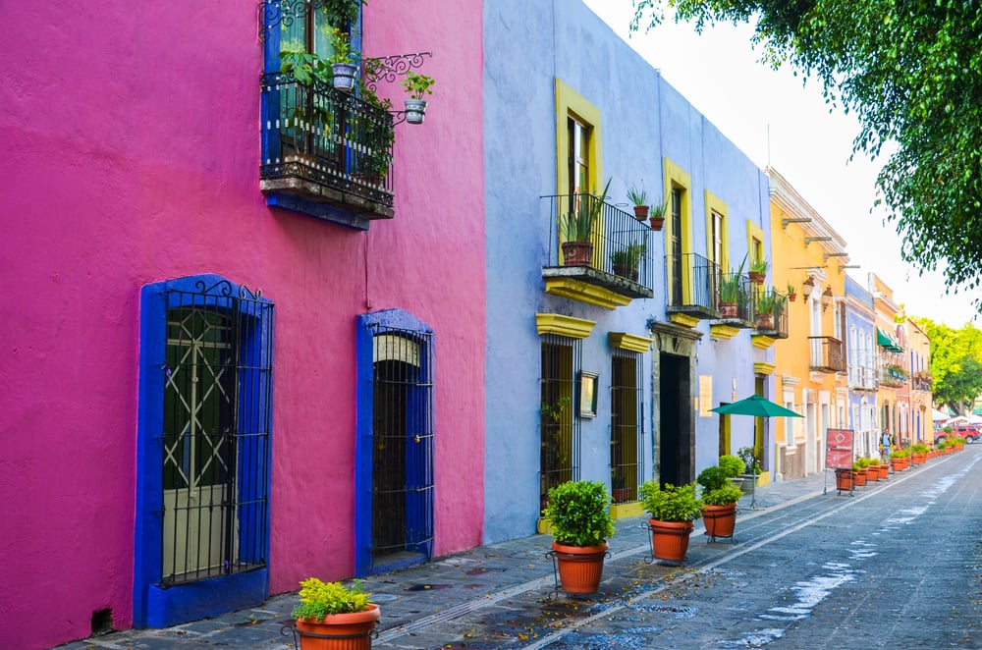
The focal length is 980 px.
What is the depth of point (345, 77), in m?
8.719
